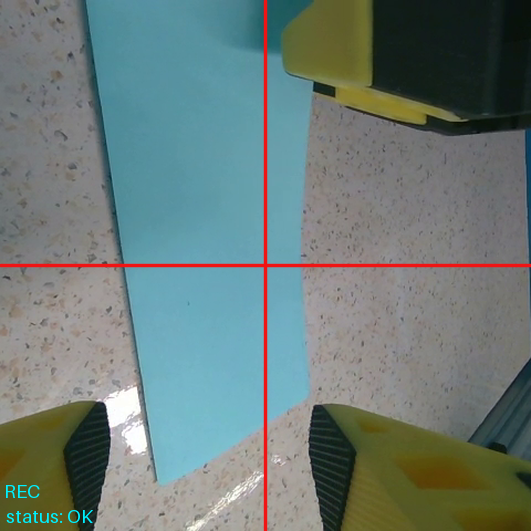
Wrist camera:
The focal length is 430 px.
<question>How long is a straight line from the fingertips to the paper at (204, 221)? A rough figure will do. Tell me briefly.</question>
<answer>Around 10 cm to the paper at (204, 221).</answer>
